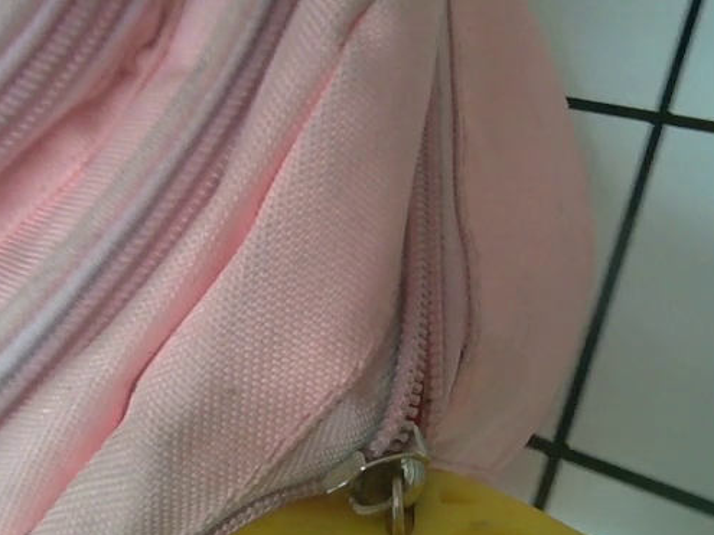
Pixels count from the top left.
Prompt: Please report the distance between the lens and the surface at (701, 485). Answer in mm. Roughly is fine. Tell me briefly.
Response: Close to 133 mm.

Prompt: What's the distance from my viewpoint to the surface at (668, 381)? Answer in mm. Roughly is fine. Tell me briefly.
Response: About 142 mm from the camera.

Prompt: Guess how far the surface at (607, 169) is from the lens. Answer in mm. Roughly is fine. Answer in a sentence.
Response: I'd say 163 mm.

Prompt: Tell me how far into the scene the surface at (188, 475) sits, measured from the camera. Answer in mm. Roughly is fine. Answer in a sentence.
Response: The depth is 71 mm.

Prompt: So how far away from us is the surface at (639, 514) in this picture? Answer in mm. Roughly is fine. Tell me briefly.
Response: 137 mm.

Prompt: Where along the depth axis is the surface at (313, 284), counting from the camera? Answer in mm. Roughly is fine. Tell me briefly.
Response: About 75 mm from the camera.

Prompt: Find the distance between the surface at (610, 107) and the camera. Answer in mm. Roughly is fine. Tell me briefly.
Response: Roughly 168 mm.

